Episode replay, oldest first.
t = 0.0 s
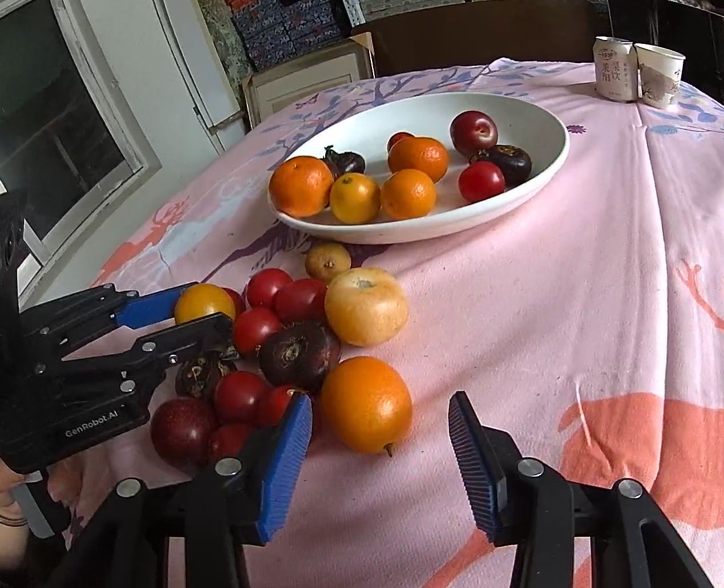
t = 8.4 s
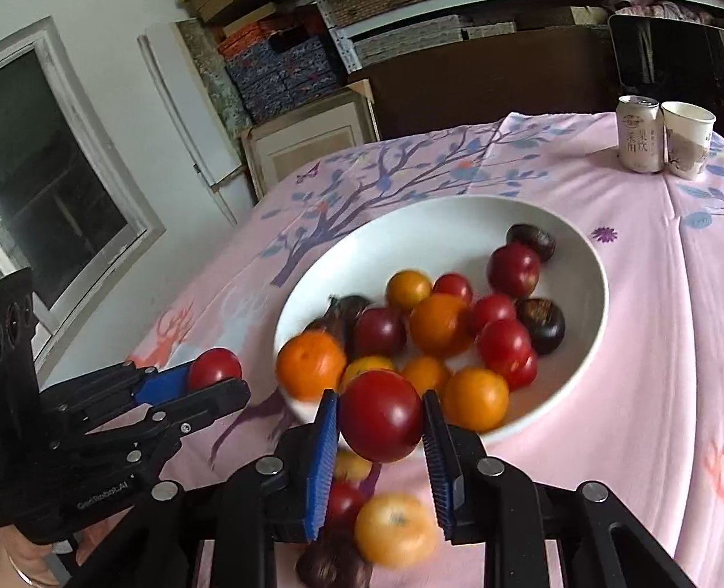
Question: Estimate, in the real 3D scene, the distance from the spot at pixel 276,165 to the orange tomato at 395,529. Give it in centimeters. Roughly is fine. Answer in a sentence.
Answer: The distance from the spot at pixel 276,165 to the orange tomato at 395,529 is 152 cm.

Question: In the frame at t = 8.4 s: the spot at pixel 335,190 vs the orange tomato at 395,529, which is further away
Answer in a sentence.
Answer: Measured from the camera, the farther of the spot at pixel 335,190 and the orange tomato at 395,529 is the spot at pixel 335,190.

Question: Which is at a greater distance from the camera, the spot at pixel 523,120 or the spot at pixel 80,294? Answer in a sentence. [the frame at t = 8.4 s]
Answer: Of the two, the spot at pixel 523,120 and the spot at pixel 80,294, the farther is the spot at pixel 80,294.

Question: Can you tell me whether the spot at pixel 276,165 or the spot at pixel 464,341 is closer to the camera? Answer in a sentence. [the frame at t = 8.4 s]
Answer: Looking at the spot at pixel 276,165 and the spot at pixel 464,341, what sits nearer the lens is the spot at pixel 464,341.

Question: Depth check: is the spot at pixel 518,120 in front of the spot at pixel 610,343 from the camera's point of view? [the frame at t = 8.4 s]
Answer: No

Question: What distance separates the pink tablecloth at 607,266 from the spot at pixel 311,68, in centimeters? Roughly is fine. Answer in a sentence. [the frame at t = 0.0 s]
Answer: The pink tablecloth at 607,266 and the spot at pixel 311,68 sit about 143 cm from each other.

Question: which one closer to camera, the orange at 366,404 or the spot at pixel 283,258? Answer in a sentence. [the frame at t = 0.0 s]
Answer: Between the orange at 366,404 and the spot at pixel 283,258, the lens is nearest to the orange at 366,404.

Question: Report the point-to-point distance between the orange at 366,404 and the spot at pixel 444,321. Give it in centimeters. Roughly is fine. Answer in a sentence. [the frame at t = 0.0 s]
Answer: The straight-line distance between the orange at 366,404 and the spot at pixel 444,321 is 7 cm.

